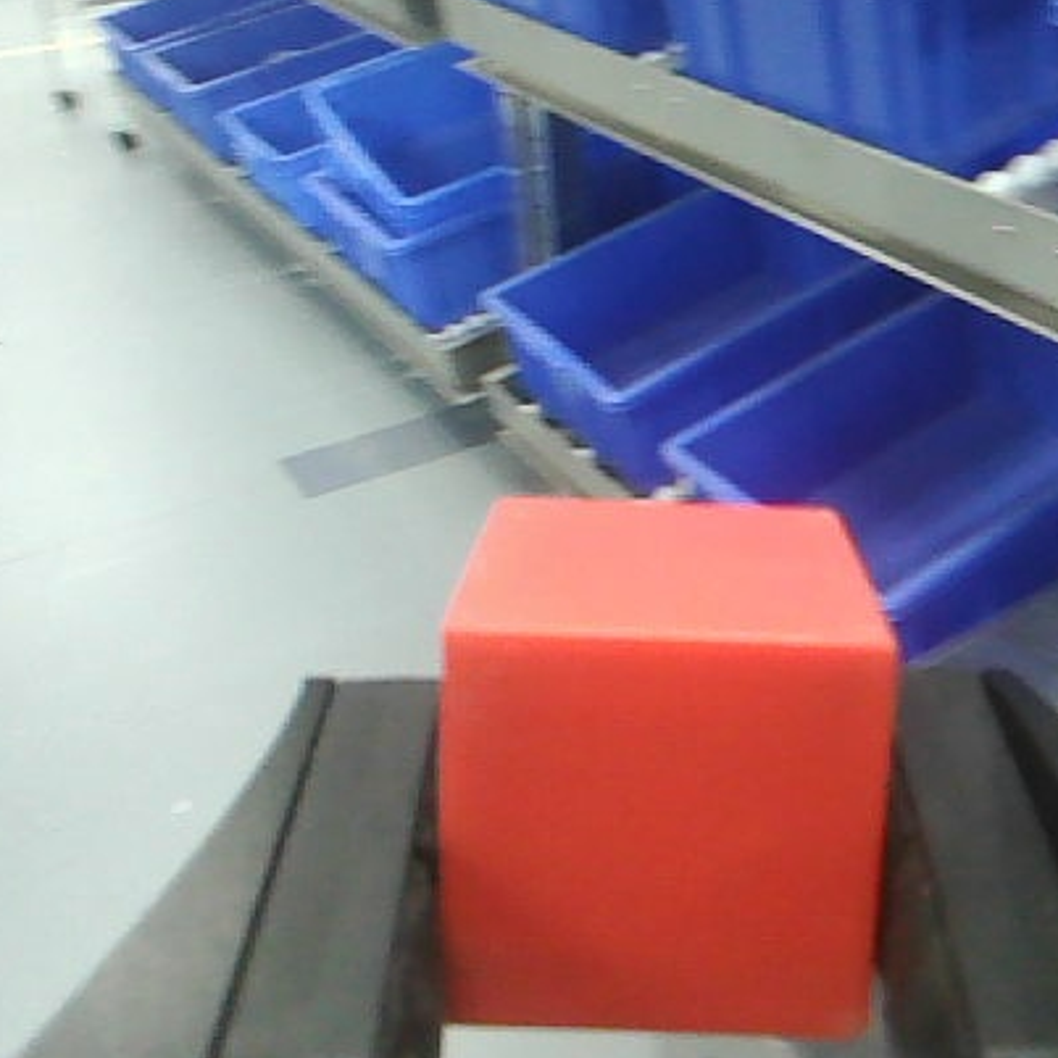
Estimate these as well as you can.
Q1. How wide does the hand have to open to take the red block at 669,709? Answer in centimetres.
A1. 3.4 cm

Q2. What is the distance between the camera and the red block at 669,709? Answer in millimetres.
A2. 96 mm

